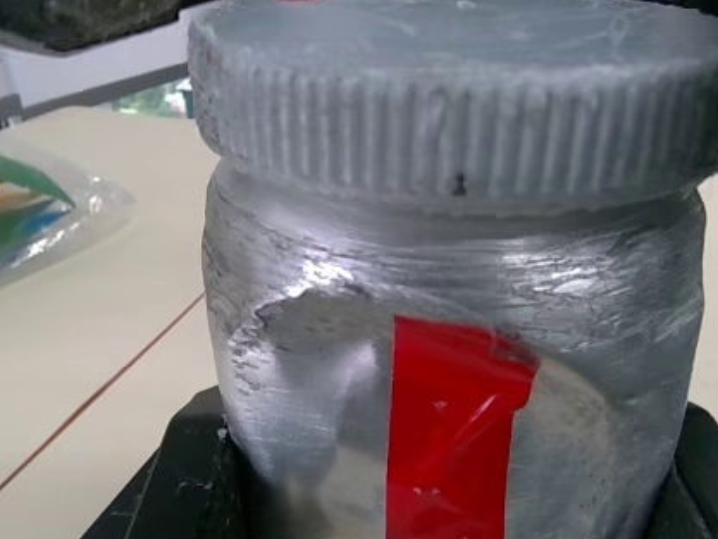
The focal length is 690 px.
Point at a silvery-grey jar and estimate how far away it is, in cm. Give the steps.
Position in the image: (462, 495)
Edge pixels: (217, 366), (691, 366)
Apparent size = 691 - 217 = 474 px
Real size ≈ 4.6 cm
Distance from the camera = focal length · real size / apparent size = 690 · 4.6 / 474 = 6.7 cm
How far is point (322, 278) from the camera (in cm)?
5.8
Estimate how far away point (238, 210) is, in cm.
6.1
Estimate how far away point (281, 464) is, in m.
0.069
